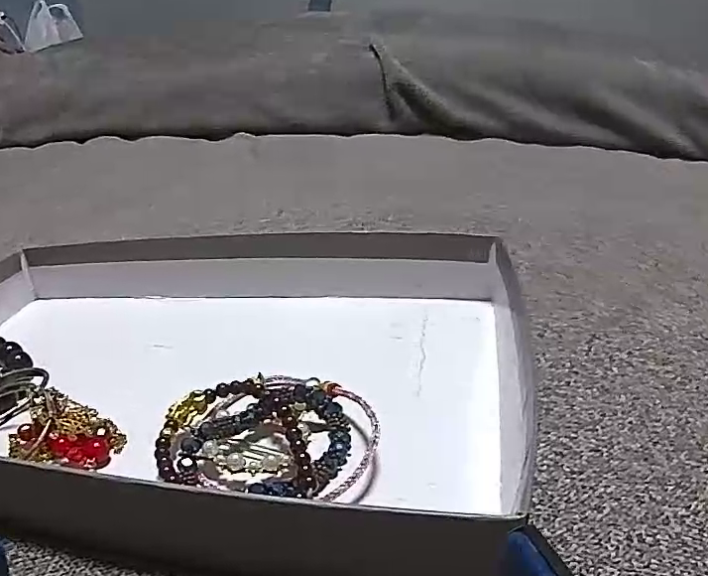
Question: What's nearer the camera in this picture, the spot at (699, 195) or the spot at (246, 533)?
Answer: the spot at (246, 533)

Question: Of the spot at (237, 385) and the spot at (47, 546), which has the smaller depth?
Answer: the spot at (47, 546)

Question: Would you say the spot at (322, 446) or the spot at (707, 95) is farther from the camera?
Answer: the spot at (707, 95)

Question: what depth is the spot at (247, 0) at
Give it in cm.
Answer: 220.8 cm

